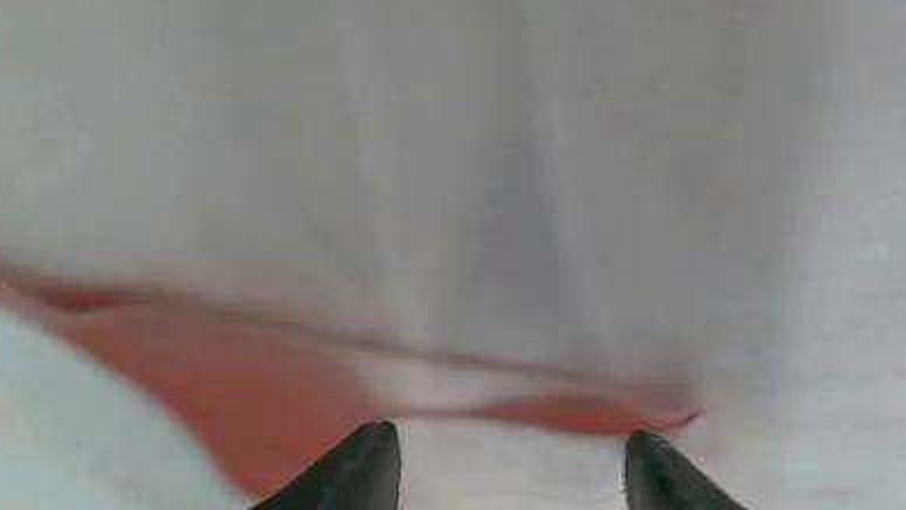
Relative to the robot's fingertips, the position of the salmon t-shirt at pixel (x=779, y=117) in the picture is higher.
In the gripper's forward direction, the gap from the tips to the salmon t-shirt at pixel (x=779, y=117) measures 0.029 meters.
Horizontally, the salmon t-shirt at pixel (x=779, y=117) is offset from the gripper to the right.
